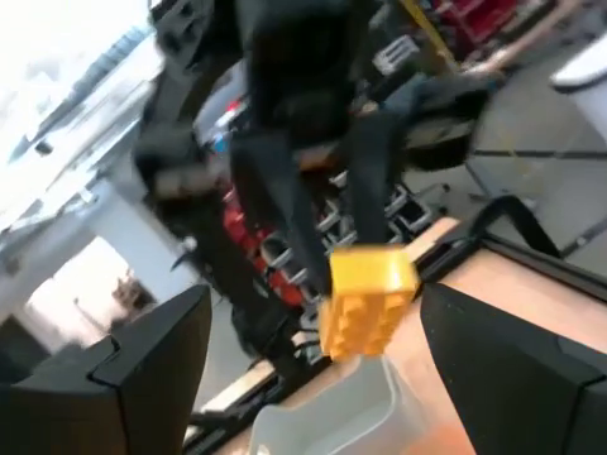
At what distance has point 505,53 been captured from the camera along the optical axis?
202.2 cm

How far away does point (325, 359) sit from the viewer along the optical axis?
0.664 meters

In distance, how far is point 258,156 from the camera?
0.189 m

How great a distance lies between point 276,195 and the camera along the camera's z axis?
7.23 inches

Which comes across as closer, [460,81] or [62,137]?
[460,81]

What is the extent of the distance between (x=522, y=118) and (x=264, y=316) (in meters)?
3.348

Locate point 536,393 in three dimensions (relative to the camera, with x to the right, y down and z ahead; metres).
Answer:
(0.037, 0.027, 0.068)

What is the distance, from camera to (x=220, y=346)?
11.798 ft

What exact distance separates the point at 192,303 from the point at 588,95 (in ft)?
6.546

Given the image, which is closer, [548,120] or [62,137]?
[548,120]

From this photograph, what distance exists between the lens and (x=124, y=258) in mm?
4616

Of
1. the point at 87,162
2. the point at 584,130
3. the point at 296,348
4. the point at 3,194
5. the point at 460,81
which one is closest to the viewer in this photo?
the point at 460,81

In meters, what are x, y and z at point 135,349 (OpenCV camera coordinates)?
(-0.028, 0.021, 0.066)

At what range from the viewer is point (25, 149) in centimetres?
384.5

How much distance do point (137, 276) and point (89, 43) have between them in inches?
98.56

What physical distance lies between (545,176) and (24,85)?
4104 millimetres

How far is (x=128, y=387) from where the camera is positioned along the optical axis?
0.059 metres

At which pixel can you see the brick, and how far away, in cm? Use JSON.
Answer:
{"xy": [367, 300], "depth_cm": 15.6}
